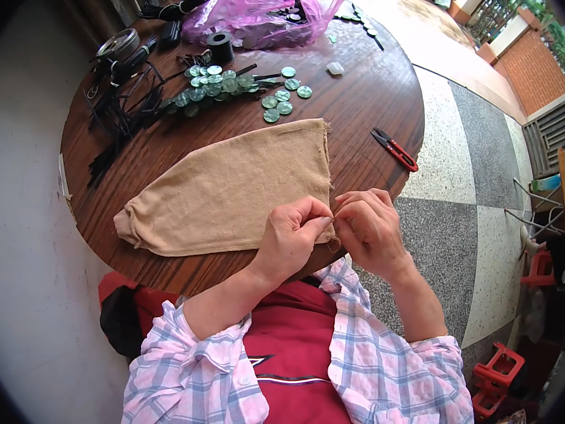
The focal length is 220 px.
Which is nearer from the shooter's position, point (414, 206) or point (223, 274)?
point (223, 274)

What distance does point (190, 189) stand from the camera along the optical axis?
11.90 inches

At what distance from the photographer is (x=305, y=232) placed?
231mm

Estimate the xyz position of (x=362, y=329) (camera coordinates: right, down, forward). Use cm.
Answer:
(10.9, 16.0, 25.0)

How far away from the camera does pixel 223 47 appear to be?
11.97 inches

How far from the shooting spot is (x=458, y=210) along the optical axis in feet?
3.42

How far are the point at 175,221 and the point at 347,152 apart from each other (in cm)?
28.2

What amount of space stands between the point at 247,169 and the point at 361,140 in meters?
0.19

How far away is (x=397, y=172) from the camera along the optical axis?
1.068ft

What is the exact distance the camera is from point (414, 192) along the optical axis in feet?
3.44

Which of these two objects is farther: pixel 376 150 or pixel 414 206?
pixel 414 206

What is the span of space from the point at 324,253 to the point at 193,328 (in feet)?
0.69

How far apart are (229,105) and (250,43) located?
6.36 inches

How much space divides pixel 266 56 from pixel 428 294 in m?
0.49

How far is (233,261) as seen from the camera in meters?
0.30

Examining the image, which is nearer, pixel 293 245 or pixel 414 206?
pixel 293 245

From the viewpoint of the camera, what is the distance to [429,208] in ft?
3.43

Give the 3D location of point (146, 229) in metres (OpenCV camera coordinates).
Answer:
(-0.206, 0.028, 0.282)

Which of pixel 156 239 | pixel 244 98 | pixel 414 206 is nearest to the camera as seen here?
pixel 156 239

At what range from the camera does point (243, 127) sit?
1.049ft

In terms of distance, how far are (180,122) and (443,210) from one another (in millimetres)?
1356

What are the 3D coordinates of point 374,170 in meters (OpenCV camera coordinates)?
(0.146, -0.065, 0.319)

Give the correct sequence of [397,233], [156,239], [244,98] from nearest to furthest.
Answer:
[397,233], [156,239], [244,98]
